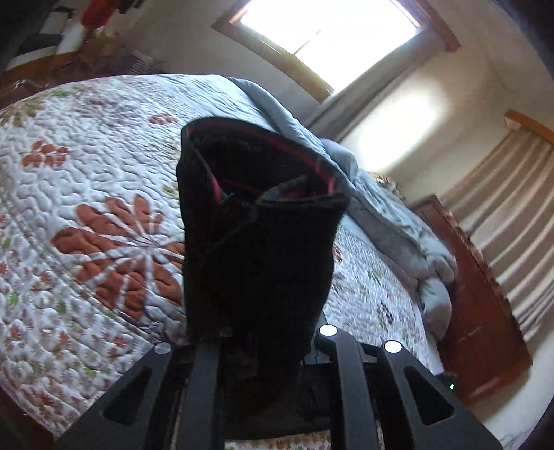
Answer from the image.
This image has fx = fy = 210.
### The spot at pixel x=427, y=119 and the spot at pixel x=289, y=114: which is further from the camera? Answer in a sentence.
Ranking the spot at pixel x=427, y=119 and the spot at pixel x=289, y=114 by depth, the farther comes out as the spot at pixel x=427, y=119.

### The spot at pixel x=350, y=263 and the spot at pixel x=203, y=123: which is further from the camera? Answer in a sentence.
Ranking the spot at pixel x=350, y=263 and the spot at pixel x=203, y=123 by depth, the farther comes out as the spot at pixel x=350, y=263.

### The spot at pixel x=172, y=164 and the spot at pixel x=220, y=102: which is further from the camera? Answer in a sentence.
Ranking the spot at pixel x=172, y=164 and the spot at pixel x=220, y=102 by depth, the farther comes out as the spot at pixel x=220, y=102.

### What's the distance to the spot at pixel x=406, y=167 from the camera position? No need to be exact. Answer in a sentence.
The camera sees the spot at pixel x=406, y=167 at a depth of 1971 mm.

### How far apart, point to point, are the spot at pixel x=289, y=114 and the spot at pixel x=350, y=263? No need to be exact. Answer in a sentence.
The real-world distance between the spot at pixel x=289, y=114 and the spot at pixel x=350, y=263 is approximately 1026 mm.

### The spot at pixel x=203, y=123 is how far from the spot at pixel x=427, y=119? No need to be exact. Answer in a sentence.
The real-world distance between the spot at pixel x=427, y=119 and the spot at pixel x=203, y=123 is approximately 2466 mm.

